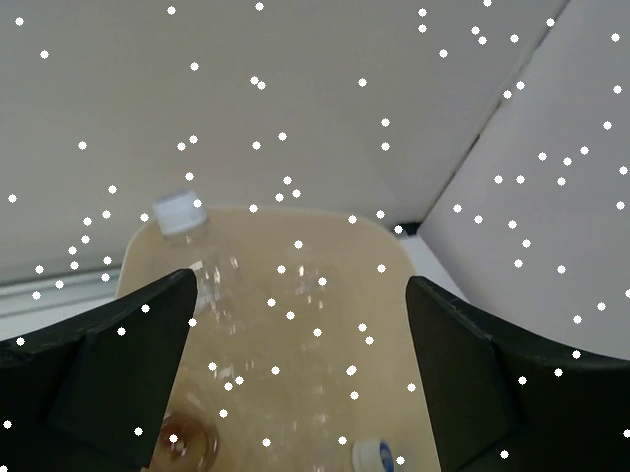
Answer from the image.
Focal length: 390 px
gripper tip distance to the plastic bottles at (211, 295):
19.4 cm
